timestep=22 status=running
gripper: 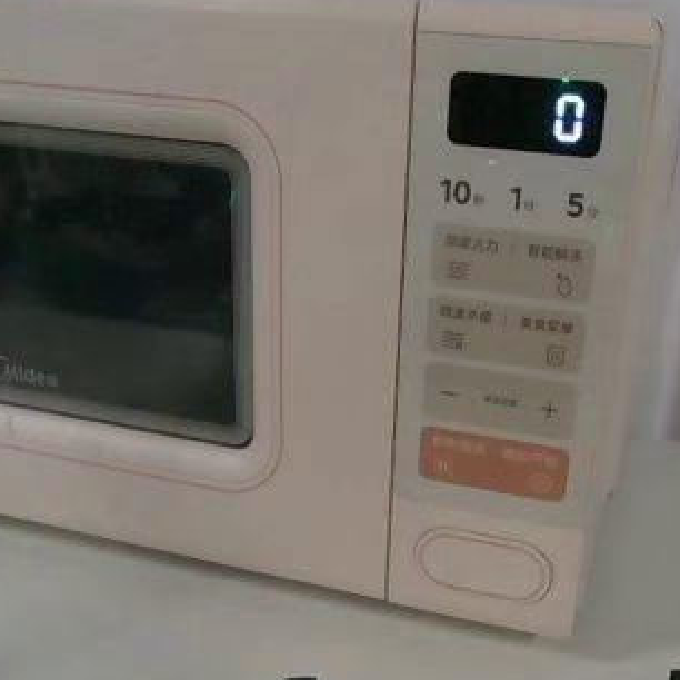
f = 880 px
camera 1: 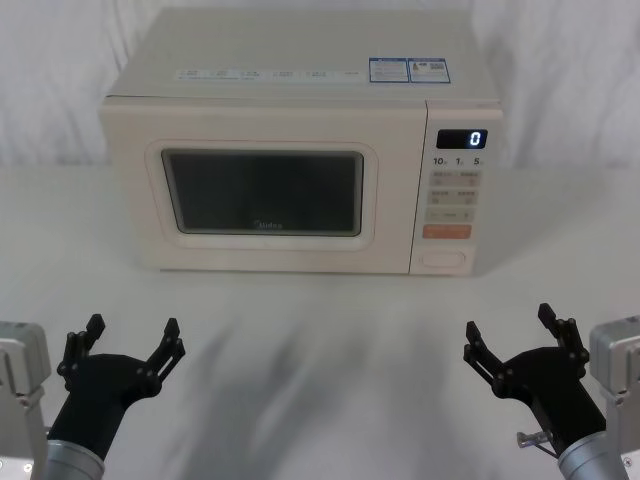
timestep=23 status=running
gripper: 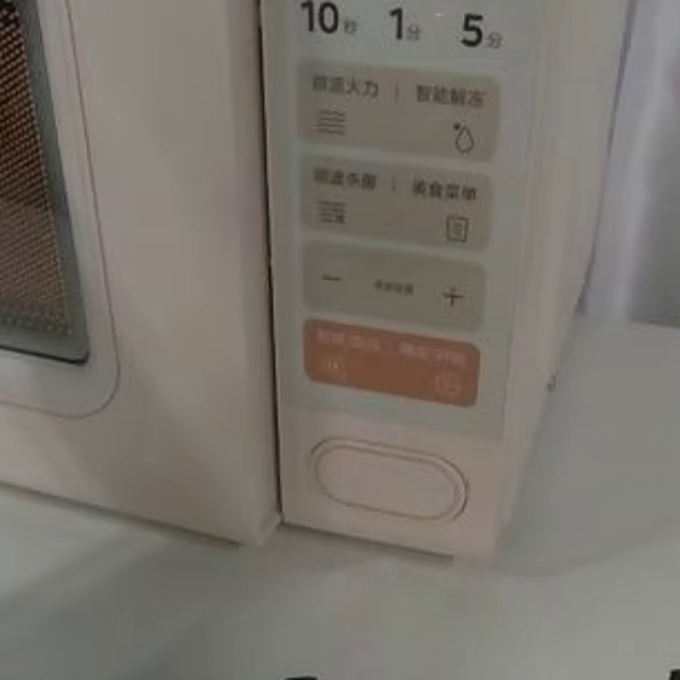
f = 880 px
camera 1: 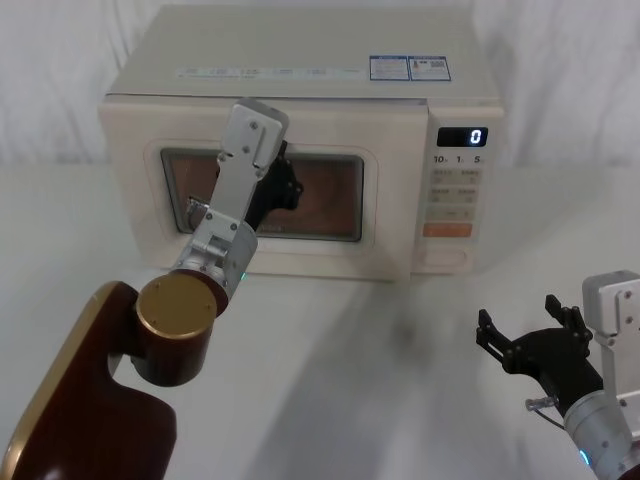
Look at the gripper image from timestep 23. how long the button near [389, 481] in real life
5.5 cm end to end.

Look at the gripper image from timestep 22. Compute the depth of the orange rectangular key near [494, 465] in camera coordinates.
Around 34.0 cm.

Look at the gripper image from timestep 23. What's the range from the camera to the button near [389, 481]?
Approximately 30.6 cm.

